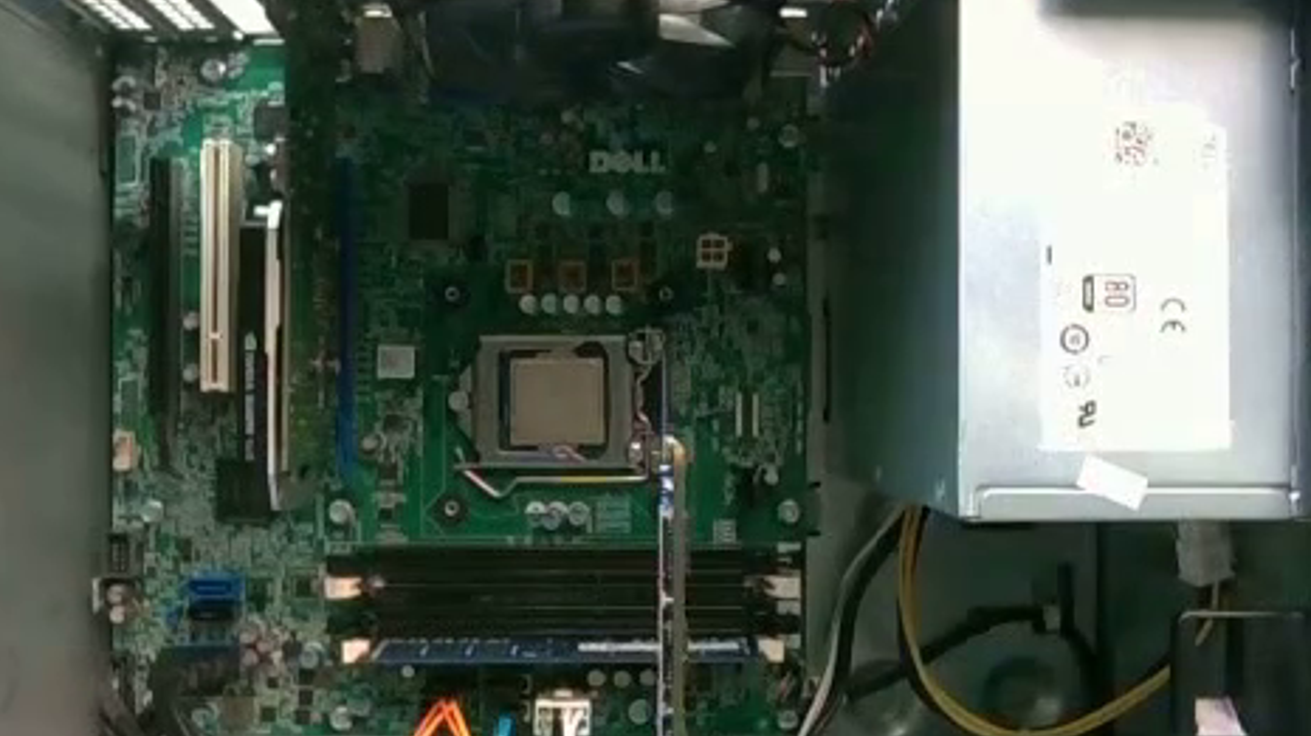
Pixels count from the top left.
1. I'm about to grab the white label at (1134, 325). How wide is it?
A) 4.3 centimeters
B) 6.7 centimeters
A
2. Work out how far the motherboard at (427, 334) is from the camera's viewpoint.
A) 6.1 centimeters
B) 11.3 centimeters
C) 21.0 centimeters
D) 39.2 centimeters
D
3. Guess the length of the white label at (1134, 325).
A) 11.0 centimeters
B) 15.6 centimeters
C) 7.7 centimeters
C
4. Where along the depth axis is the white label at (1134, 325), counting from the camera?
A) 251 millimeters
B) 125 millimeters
A
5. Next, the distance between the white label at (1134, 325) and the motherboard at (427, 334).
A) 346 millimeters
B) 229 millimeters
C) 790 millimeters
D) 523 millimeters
B
